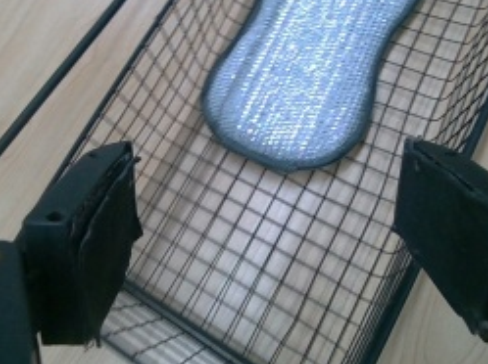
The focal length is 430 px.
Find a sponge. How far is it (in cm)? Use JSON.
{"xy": [320, 36], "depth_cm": 24.5}
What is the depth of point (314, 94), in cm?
23.5
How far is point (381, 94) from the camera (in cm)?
24.6
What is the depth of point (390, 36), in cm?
24.6
